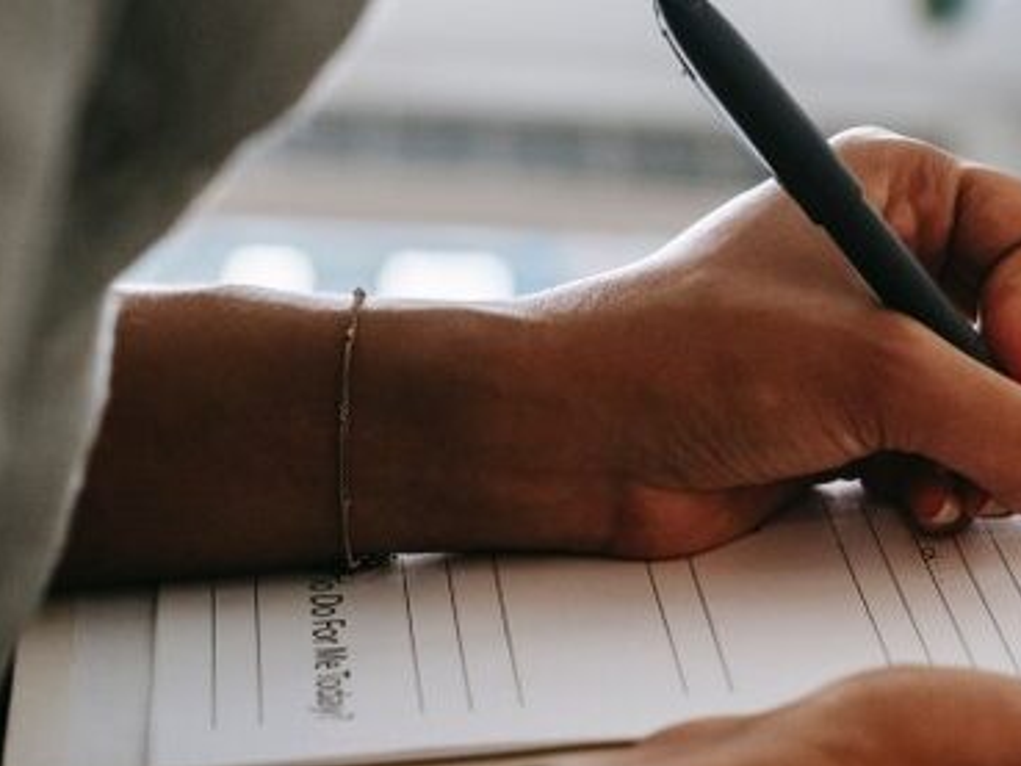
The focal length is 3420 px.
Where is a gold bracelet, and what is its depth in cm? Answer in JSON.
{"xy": [347, 446], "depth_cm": 66.7}
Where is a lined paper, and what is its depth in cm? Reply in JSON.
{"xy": [859, 590], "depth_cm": 66.2}
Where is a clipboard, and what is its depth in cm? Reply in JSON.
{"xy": [112, 640], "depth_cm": 63.4}
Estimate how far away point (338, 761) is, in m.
0.59
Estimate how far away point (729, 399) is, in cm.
67.4
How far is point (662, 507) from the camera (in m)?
0.67
